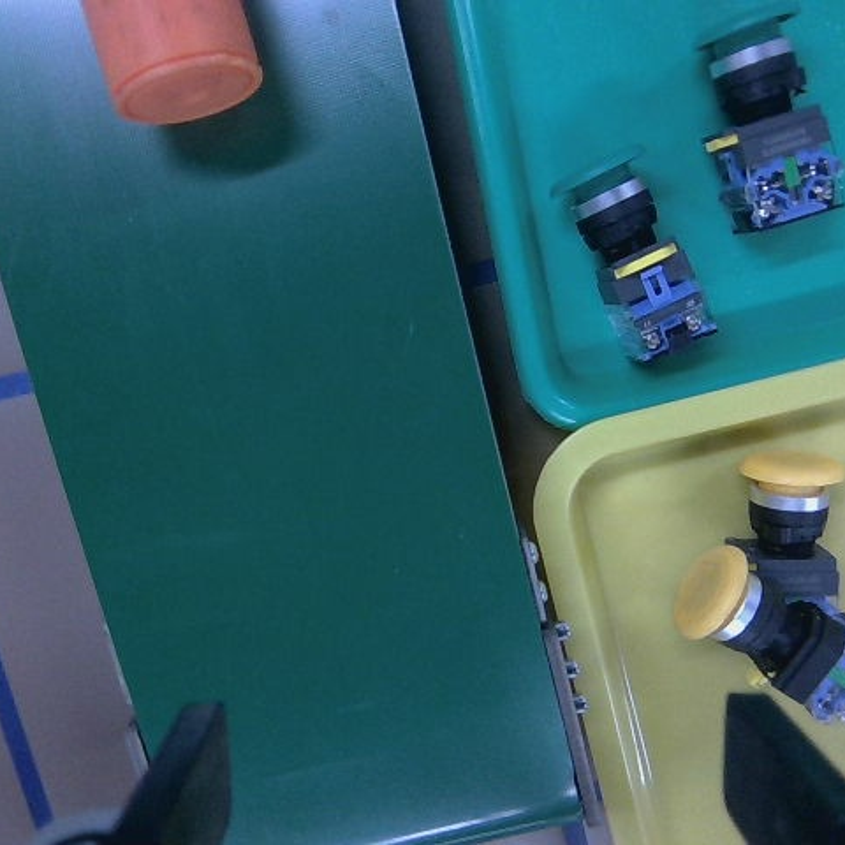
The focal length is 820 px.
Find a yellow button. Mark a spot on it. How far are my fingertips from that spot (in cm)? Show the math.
Where the fingertips would meet: at (470, 717), depth ≈ 16.0 cm
Yellow button: at (713, 588), depth ≈ 29.9 cm
Ahead = object depth - fingertip depth = 29.9 - 16.0 = 13.9 cm
Right of the fingertips ≈ 9.9 cm
Down from the fingertips ≈ 0.3 cm
Straight-line distance = √(ahead² + right² + down²) = √(13.9² + 9.9² + 0.3²) = 17.1 cm
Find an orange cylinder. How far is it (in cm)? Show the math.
Pixel: (178, 60)
Edge pixels: (101, 62), (257, 62)
Size in pixels = 257 - 101 = 156 px
Actual size ≈ 4.5 cm
Depth = focal length · actual size / size in pixels = 820 · 4.5 / 156 = 23.7 cm
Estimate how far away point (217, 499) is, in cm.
28.5
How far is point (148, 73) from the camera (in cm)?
23.2
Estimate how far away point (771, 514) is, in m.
0.321
